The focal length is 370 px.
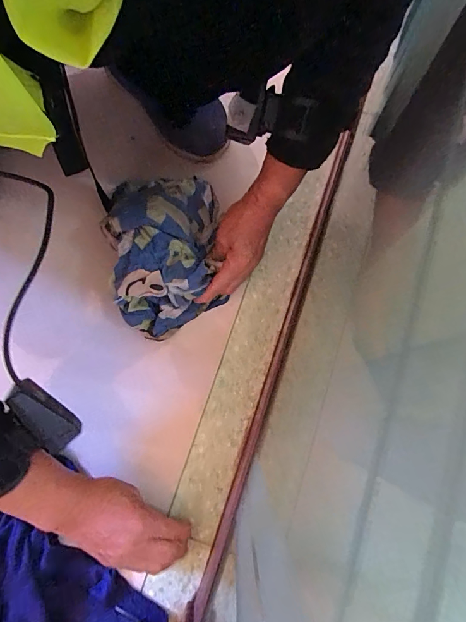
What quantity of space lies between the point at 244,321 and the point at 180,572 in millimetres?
289

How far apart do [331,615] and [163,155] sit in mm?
599

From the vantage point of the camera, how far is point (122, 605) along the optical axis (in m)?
0.395

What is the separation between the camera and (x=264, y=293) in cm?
47.8

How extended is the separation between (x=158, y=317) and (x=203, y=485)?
20.1cm

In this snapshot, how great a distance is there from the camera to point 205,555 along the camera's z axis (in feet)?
1.357

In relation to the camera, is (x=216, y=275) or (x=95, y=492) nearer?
(x=95, y=492)

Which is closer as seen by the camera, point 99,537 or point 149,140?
point 99,537

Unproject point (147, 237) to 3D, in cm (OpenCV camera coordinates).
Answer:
(-9.0, -7.7, 39.2)

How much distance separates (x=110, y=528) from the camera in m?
0.356

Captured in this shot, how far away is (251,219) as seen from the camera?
1.286 feet

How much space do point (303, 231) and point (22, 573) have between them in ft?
1.611

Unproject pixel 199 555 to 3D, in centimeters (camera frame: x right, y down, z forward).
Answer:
(-3.7, 27.1, 41.2)

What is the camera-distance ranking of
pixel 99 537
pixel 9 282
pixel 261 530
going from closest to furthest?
pixel 99 537, pixel 261 530, pixel 9 282

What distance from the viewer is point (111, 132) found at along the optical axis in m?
0.529

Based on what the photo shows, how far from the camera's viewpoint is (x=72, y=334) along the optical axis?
1.514 ft

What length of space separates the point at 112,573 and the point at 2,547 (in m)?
0.115

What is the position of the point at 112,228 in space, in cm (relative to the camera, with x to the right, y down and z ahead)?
(-12.8, -8.7, 39.5)

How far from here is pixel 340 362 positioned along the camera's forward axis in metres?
0.455

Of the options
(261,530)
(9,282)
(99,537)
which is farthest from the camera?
(9,282)

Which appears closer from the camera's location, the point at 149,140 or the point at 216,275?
the point at 216,275

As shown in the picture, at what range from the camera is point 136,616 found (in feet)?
1.289

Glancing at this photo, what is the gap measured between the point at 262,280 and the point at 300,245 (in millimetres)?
71
